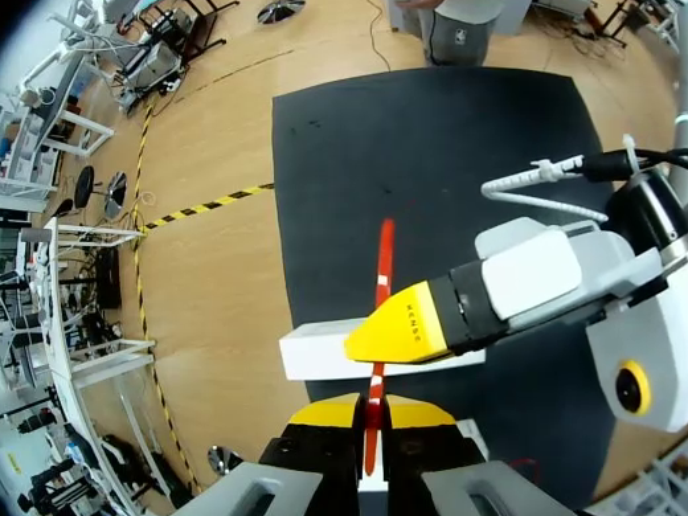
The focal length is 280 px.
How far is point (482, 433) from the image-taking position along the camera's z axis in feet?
1.35

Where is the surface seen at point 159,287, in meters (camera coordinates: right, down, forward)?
(-1.183, 0.165, 1.498)

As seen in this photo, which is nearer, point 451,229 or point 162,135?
point 451,229

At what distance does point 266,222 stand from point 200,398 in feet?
3.83

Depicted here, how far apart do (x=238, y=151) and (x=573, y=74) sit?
6.917 feet

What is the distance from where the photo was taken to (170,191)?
1498 millimetres

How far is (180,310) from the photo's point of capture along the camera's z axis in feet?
4.78

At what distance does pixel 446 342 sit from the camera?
0.09 meters

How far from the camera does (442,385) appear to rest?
1.416 ft

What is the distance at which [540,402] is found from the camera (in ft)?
1.27

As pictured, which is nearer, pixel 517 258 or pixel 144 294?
pixel 517 258

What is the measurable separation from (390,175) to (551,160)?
317 millimetres

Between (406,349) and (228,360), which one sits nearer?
(406,349)

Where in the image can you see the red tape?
[385, 259]

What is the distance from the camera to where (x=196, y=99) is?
1.50 metres

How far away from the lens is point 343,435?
0.252 ft

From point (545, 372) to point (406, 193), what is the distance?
0.42 metres

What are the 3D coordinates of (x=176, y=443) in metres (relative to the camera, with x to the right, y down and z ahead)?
(-1.333, 1.355, 1.495)
